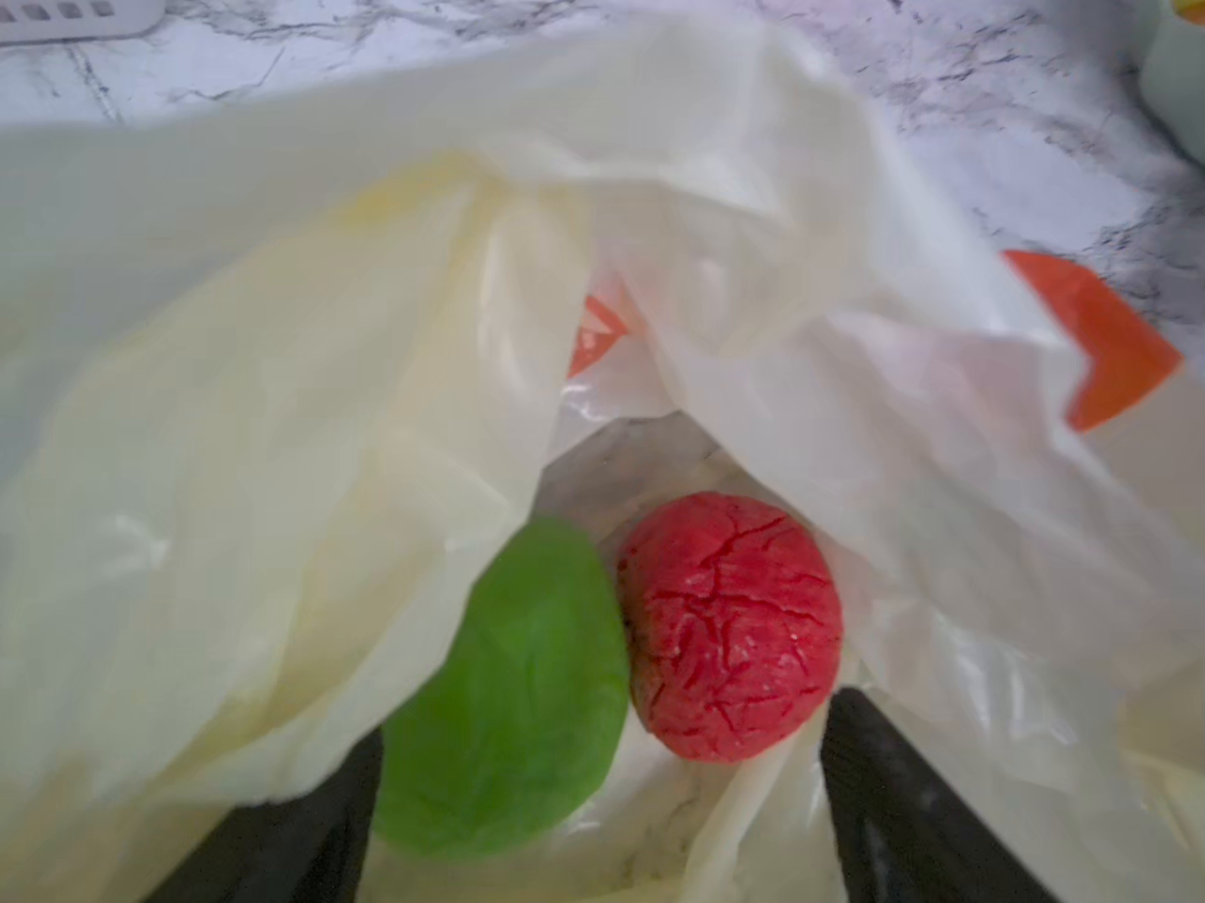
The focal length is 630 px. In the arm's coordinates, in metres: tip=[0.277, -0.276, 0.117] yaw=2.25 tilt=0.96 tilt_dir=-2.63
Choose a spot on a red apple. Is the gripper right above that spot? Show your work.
Red apple: at (732, 628)
Where the gripper would land: (505, 713)
Offset right in the image: about 0.041 m
Offset up in the image: about 0.016 m
Image right, in the arm's axes = (cos(yaw), sin(yaw)) = (cos(2.25), sin(2.25)) = (-0.628, 0.778)
Image up, in the arm's axes = (-sin(yaw), cos(yaw)) = (-0.778, -0.628)
Move = offset right * image right + offset up * image up = 0.041 * (-0.628, 0.778) + 0.016 * (-0.778, -0.628) = (-0.038, 0.022) m
Target = tip + move = (0.277, -0.276) + (-0.038, 0.022) = (0.239, -0.254) m
Distance to move = sqrt((-0.038)^2 + 0.022^2) = 0.044 m
Lined up (within 0.02 m)? 0.044 >= 0.02, so no
